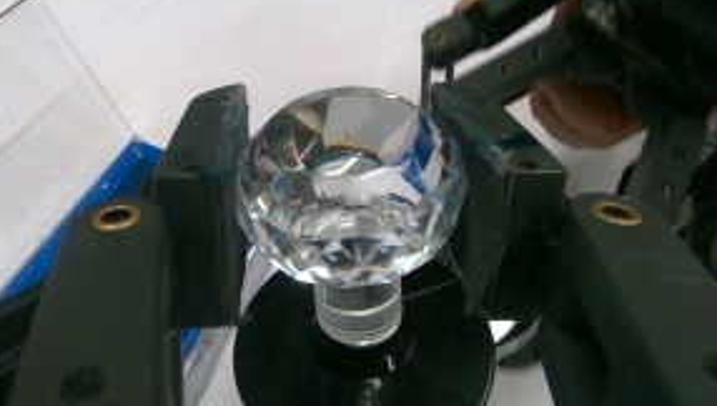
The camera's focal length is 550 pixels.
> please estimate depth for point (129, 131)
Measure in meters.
0.29 m
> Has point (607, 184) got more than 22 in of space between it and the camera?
no
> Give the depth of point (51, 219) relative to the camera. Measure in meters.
0.25 m
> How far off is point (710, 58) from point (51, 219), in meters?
0.27 m
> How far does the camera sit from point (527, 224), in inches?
3 in
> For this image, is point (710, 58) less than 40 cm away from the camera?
yes
